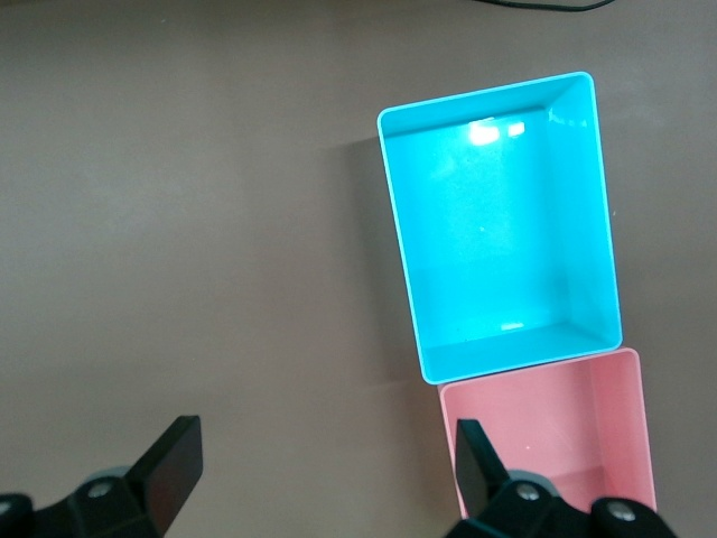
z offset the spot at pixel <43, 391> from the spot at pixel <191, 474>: 47.2 cm
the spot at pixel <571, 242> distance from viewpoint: 56.8 cm
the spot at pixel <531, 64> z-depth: 56.6 cm
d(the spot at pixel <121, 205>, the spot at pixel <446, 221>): 44.1 cm
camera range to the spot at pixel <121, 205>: 58.4 cm
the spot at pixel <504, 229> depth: 59.1 cm
